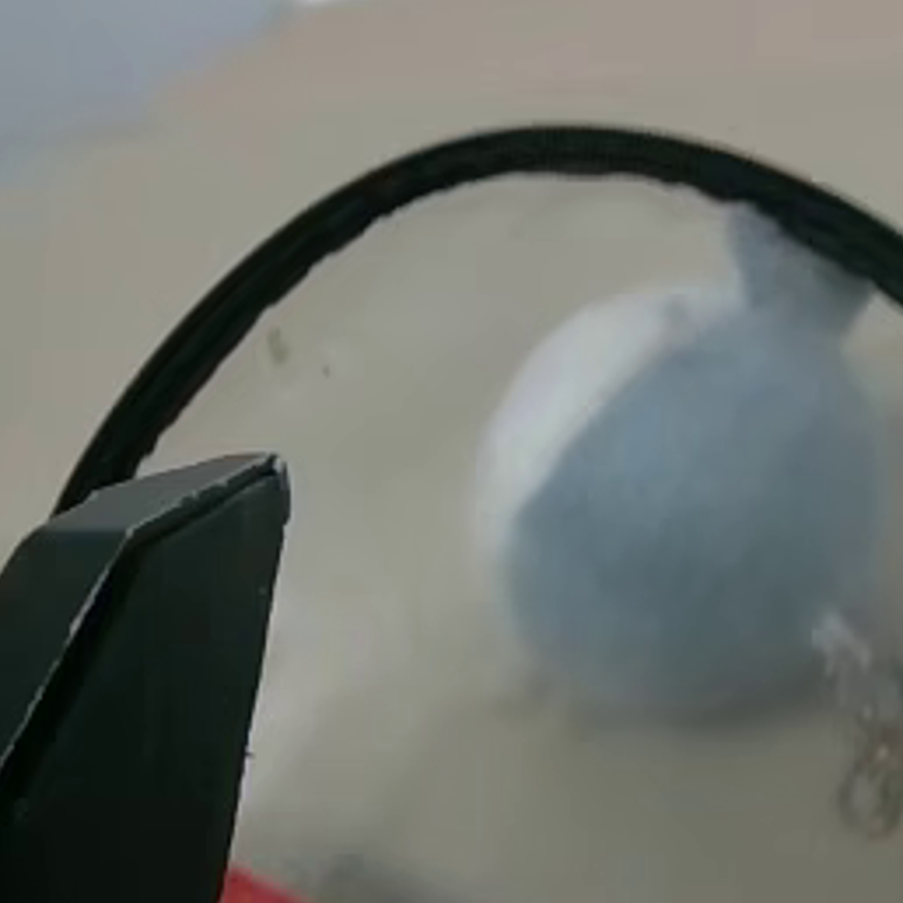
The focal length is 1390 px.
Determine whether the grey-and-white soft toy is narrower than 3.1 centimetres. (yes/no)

no

